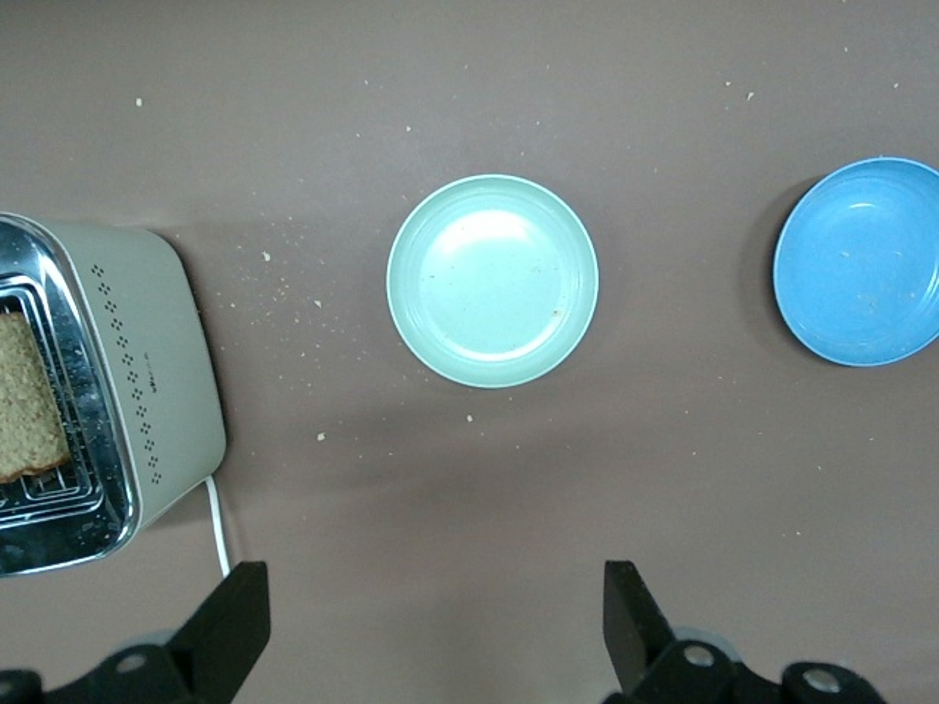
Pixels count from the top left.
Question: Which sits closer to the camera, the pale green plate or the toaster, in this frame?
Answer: the toaster

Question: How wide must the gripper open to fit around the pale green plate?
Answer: 199 mm

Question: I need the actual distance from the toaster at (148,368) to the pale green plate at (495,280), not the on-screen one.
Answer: 306 mm

